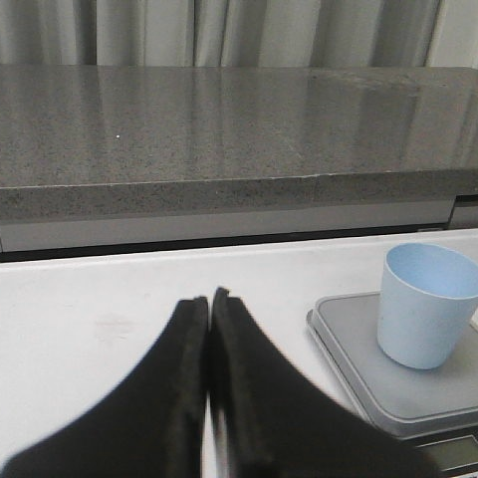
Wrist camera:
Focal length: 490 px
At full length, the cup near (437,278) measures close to 0.10 m.
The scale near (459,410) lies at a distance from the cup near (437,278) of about 0.10 m.
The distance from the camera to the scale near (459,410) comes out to 0.37 m.
